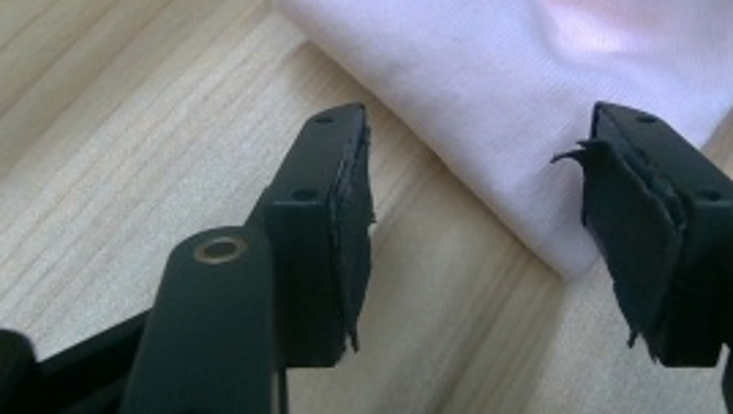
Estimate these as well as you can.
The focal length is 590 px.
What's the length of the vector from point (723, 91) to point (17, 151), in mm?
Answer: Just about 136 mm.
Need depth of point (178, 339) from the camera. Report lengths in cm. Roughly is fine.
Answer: The camera is 6 cm from point (178, 339).
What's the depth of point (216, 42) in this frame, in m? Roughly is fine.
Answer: That's 0.13 m.
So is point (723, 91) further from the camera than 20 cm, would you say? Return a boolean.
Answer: false
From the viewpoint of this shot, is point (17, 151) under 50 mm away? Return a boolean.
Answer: false
